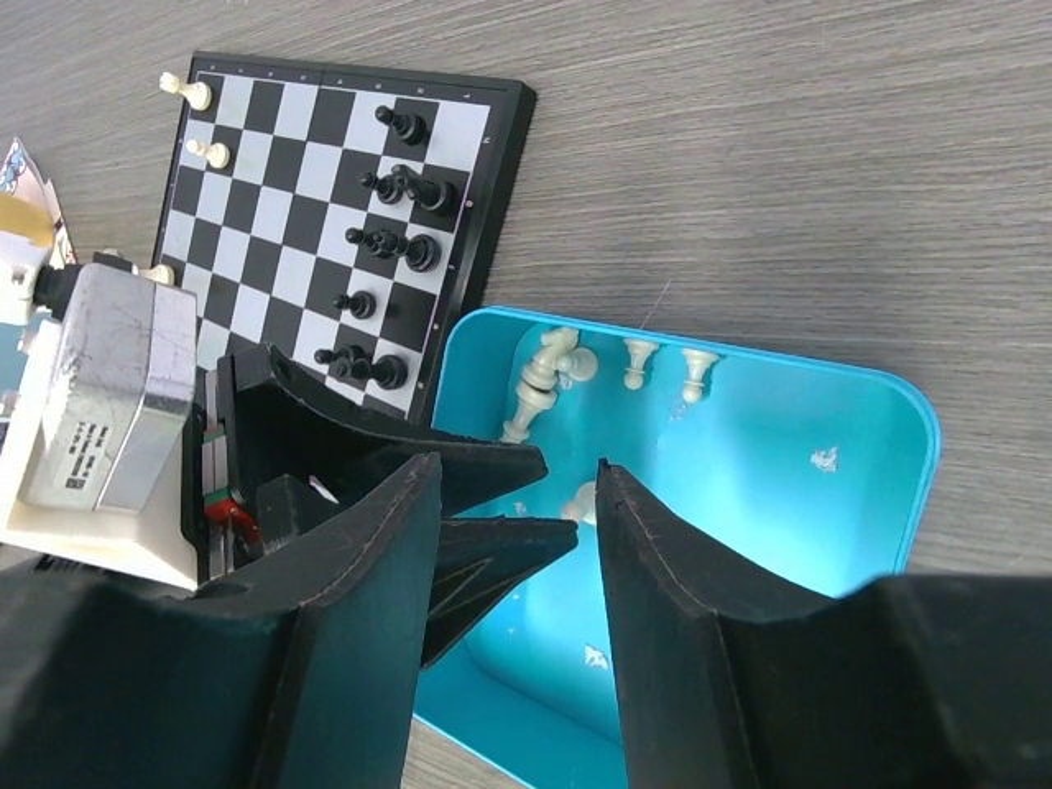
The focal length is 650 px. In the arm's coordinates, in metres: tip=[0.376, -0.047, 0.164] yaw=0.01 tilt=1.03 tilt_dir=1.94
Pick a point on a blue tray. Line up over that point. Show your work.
Blue tray: pixel (801, 461)
Spot straight below the gripper: (693, 452)
Error right in the image ≈ 0.044 m
Error up in the image ≈ -0.002 m
Image right, in the arm's axes = (cos(yaw), sin(yaw)) = (cos(0.01), sin(0.01)) = (1.000, 0.010)
Image up, in the arm's axes = (-sin(yaw), cos(yaw)) = (-0.010, 1.000)
Move = error right × image right + error up × image up = 0.044 × (1.000, 0.010) + (-0.002) × (-0.010, 1.000) = (0.044, -0.002) m
Goal = tip + move = (0.376, -0.047) + (0.044, -0.002) = (0.420, -0.049) m
Length of the move = √(0.044² + (-0.002)²) = 0.044 m
Lined up to begin with (within 0.02 m)? 0.044 ≥ 0.02, so no
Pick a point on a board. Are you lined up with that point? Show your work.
Board: pixel (250, 234)
Spot straight below the gripper: (693, 452)
Error right in the image ≈ -0.276 m
Error up in the image ≈ 0.133 m
Image right, in the arm's axes = (cos(yaw), sin(yaw)) = (cos(0.01), sin(0.01)) = (1.000, 0.010)
Image up, in the arm's axes = (-sin(yaw), cos(yaw)) = (-0.010, 1.000)
Move = error right × image right + error up × image up = -0.276 × (1.000, 0.010) + 0.133 × (-0.010, 1.000) = (-0.277, 0.130) m
Goal = tip + move = (0.376, -0.047) + (-0.277, 0.130) = (0.099, 0.083) m
Length of the move = √((-0.277)² + 0.130²) = 0.306 m
Lined up (within 0.02 m)? 0.306 ≥ 0.02, so no
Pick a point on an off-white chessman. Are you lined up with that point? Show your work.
Off-white chessman: pixel (217, 155)
Spot straight below the gripper: (693, 452)
Error right in the image ≈ -0.302 m
Error up in the image ≈ 0.187 m
Image right, in the arm's axes = (cos(yaw), sin(yaw)) = (cos(0.01), sin(0.01)) = (1.000, 0.010)
Image up, in the arm's axes = (-sin(yaw), cos(yaw)) = (-0.010, 1.000)
Move = error right × image right + error up × image up = -0.302 × (1.000, 0.010) + 0.187 × (-0.010, 1.000) = (-0.304, 0.184) m
Goal = tip + move = (0.376, -0.047) + (-0.304, 0.184) = (0.072, 0.137) m
Length of the move = √((-0.304)² + 0.184²) = 0.355 m
Lined up (within 0.02 m)? 0.355 ≥ 0.02, so no
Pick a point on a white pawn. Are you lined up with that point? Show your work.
White pawn: pixel (199, 94)
Spot straight below the gripper: (693, 452)
Error right in the image ≈ -0.324 m
Error up in the image ≈ 0.233 m
Image right, in the arm's axes = (cos(yaw), sin(yaw)) = (cos(0.01), sin(0.01)) = (1.000, 0.010)
Image up, in the arm's axes = (-sin(yaw), cos(yaw)) = (-0.010, 1.000)
Move = error right × image right + error up × image up = -0.324 × (1.000, 0.010) + 0.233 × (-0.010, 1.000) = (-0.326, 0.230) m
Goal = tip + move = (0.376, -0.047) + (-0.326, 0.230) = (0.050, 0.183) m
Length of the move = √((-0.326)² + 0.230²) = 0.399 m
Lined up (within 0.02 m)? 0.399 ≥ 0.02, so no
